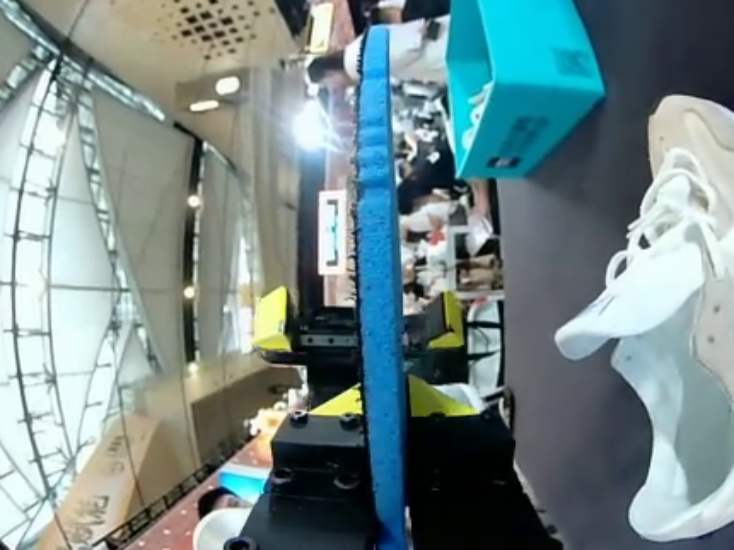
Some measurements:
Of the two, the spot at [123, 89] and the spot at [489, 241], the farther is the spot at [123, 89].
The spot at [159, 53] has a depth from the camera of 14.0ft.
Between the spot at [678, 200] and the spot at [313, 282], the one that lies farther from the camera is the spot at [313, 282].
